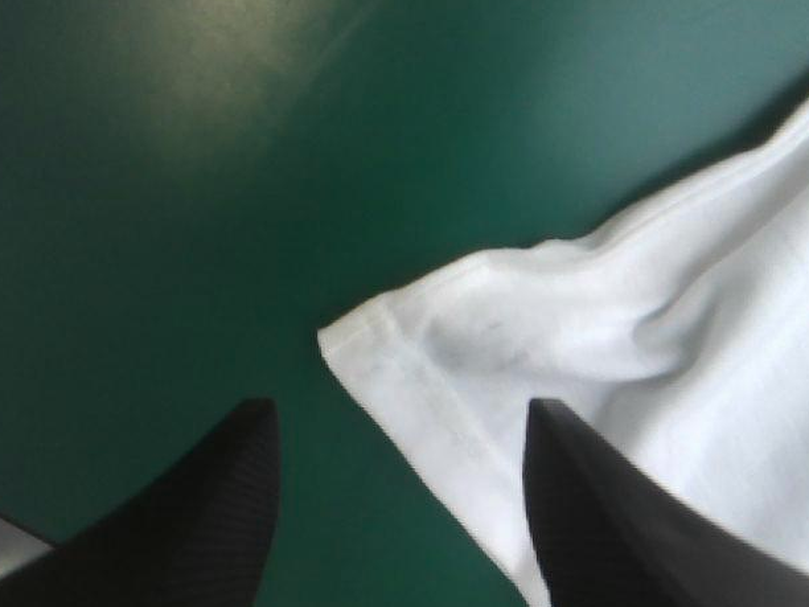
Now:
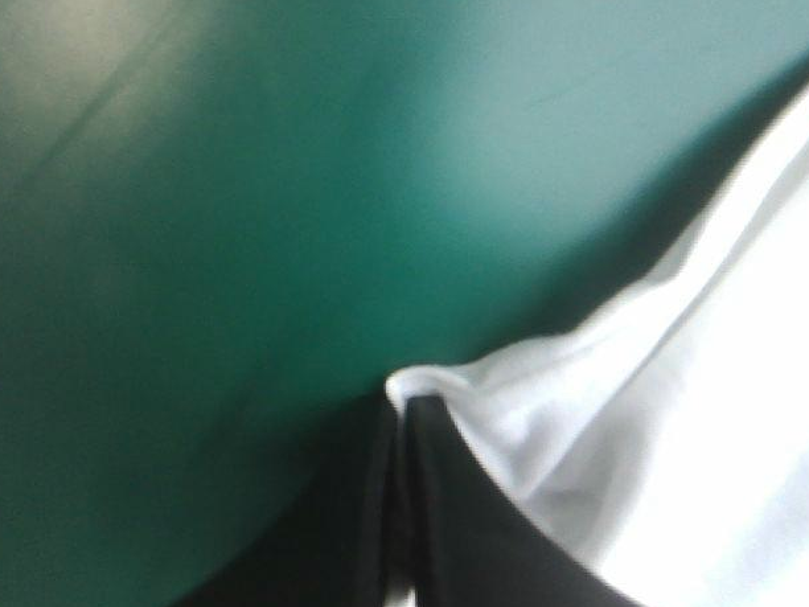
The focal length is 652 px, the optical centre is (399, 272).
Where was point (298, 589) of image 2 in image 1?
on the gripper
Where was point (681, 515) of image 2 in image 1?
[788, 400]
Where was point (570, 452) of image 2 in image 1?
[696, 332]
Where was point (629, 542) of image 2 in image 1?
[740, 414]
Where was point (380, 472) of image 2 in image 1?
on the gripper
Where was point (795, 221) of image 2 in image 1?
out of view
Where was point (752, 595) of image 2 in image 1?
out of view
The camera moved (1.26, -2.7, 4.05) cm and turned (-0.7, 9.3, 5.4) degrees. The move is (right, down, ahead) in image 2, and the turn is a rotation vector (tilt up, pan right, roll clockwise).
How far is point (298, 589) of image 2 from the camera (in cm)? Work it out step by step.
Match in image 1: it moves with the camera, so can't triangulate
Estimated depth: about 6.3 cm
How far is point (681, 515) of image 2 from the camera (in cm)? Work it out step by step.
Match in image 1: (788, 400)
Lens distortion: small
With the camera's turn undone = (788, 400) rotated by (0.7, -9.3, -5.4) degrees = (664, 353)
Parallax in y = 353 - 515 = -162 px
Pixels from centre = 353 - 272 = 81 px
Depth = (focal length * move down - pixels from centre * move ahead) / parallax = (652 * (-2.7) - 81 * 4.05) / (-162) = (-1760.4 - 328.05) / (-162) = -2088.45 / (-162) = 12.9 cm
